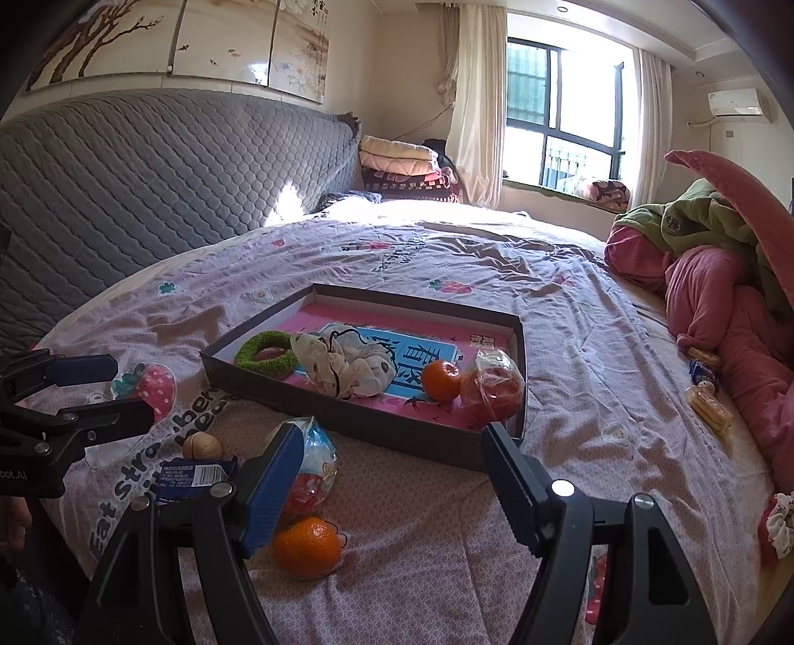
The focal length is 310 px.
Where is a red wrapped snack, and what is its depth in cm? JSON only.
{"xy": [492, 390], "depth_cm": 20.6}
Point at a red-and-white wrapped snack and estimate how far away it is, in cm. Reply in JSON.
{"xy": [313, 472], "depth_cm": 16.3}
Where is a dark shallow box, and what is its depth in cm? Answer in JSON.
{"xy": [348, 423], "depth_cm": 22.6}
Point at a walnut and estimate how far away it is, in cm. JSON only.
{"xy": [201, 447], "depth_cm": 18.5}
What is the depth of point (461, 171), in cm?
226.7
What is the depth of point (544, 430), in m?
0.235
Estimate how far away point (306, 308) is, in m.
0.432
